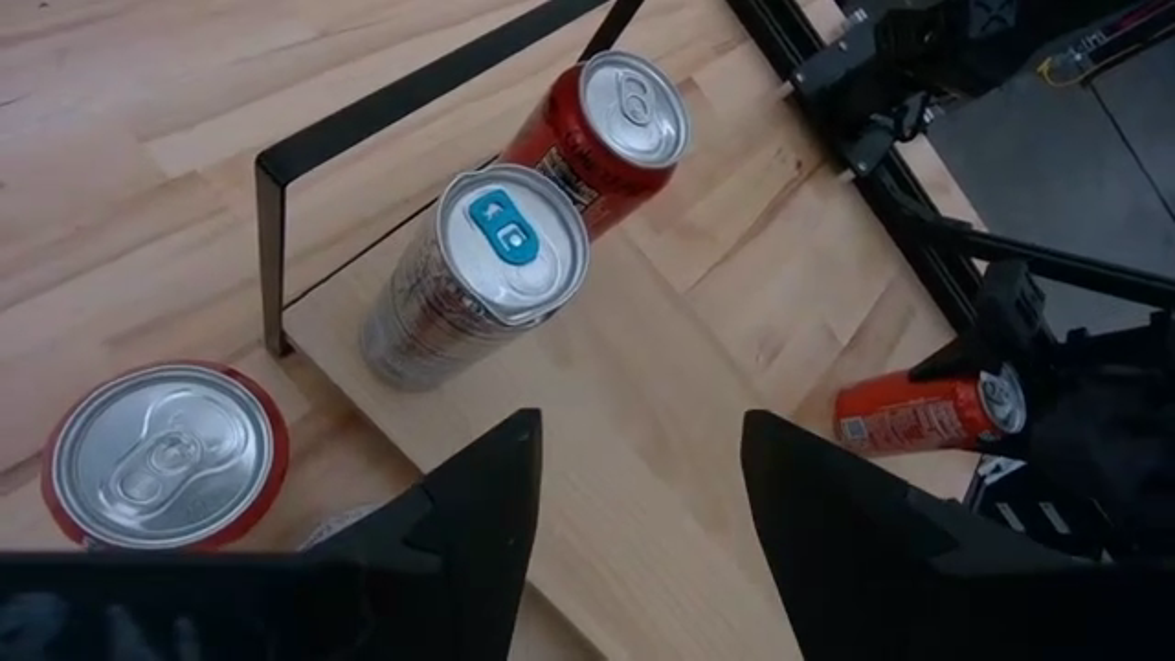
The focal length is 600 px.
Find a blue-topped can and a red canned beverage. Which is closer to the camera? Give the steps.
Blue-topped can: pixel (491, 268), depth ≈ 18.7 cm
Red canned beverage: pixel (601, 138), depth ≈ 23.6 cm
Compare the depths: 18.7 < 23.6
Closer to the camera: blue-topped can
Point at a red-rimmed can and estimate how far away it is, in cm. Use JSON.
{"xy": [166, 465], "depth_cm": 17.6}
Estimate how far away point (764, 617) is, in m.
0.36
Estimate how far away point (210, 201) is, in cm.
31.3
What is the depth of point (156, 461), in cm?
17.5
